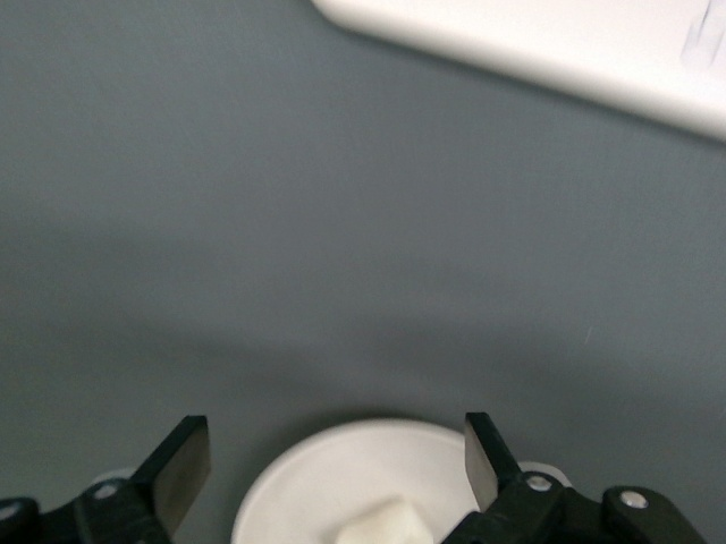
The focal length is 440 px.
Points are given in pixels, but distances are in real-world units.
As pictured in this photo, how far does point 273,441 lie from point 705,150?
32.1 cm

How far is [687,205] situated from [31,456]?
1.487 ft

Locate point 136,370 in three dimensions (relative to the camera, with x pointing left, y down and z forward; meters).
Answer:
(0.149, 0.061, 0.284)

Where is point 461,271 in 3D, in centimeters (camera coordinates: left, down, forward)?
(-5.8, -0.3, 27.0)

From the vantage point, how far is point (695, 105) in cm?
24.8

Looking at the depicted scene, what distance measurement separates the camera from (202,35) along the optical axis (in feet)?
0.80

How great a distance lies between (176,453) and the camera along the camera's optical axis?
12.6 centimetres

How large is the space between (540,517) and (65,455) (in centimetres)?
32.4

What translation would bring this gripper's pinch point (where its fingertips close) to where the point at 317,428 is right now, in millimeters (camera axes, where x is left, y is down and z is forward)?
(23, 39, 128)

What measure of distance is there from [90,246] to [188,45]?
13.3 centimetres

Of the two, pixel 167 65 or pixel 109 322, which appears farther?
pixel 109 322

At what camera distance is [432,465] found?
0.28 metres

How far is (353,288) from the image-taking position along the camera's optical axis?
0.27 metres

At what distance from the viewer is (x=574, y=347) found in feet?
0.92

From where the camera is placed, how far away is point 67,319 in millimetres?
277

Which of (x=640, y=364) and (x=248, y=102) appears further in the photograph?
(x=640, y=364)

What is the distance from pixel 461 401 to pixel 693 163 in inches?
7.88

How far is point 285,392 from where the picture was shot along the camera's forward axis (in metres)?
0.29

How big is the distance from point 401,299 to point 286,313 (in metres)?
0.07

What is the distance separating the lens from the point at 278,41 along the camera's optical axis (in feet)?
0.80

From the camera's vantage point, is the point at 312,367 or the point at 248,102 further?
the point at 312,367

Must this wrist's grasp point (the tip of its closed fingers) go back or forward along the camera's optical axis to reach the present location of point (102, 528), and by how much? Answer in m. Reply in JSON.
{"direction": "back", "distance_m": 0.072}

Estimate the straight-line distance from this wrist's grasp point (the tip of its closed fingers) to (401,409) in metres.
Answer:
0.13

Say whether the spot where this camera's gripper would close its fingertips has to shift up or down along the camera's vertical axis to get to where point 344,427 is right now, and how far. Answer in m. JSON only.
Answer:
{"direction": "down", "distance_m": 0.032}

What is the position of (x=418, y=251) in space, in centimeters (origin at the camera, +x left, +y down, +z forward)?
(-3.1, -1.6, 26.8)
